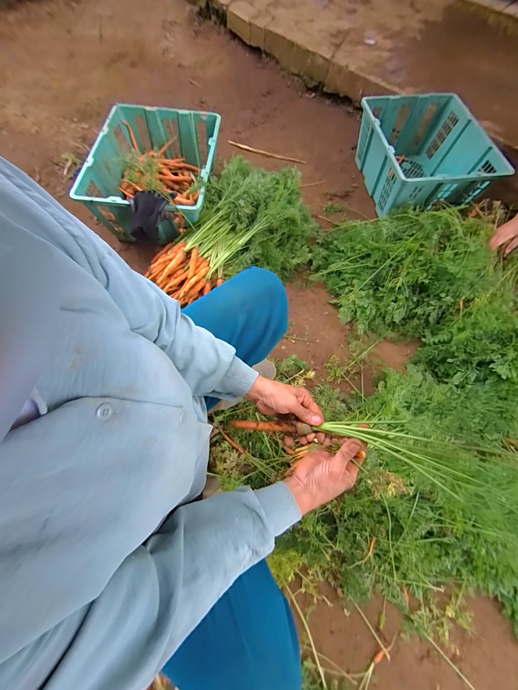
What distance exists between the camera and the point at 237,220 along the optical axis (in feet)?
2.661

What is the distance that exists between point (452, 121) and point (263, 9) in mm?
1465

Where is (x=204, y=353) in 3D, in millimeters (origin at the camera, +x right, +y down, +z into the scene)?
(-84, 13, 392)

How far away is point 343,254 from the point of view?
2.940 ft

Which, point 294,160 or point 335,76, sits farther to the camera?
point 335,76

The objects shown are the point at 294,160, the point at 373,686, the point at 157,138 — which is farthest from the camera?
the point at 294,160

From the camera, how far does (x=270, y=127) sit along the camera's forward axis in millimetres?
1287

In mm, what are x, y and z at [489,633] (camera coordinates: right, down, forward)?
(522, 654, 578)

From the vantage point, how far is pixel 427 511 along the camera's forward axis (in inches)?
22.36

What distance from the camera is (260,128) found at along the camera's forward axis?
4.227ft

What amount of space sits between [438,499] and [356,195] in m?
1.112

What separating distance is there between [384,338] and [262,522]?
696 millimetres

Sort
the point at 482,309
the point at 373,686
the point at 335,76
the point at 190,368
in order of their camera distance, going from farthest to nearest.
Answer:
the point at 335,76
the point at 482,309
the point at 373,686
the point at 190,368

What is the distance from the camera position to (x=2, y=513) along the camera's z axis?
145 mm

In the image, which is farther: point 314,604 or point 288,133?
point 288,133

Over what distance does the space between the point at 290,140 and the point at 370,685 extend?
181.0 centimetres

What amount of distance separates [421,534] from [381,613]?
227 millimetres

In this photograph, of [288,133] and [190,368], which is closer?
[190,368]

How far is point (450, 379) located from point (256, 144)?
1.285 meters

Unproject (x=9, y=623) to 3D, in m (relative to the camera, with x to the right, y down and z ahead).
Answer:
(-0.128, 0.143, 0.131)

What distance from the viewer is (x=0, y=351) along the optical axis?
0.574ft

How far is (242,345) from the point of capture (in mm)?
465

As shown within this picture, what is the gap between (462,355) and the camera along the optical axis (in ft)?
2.370
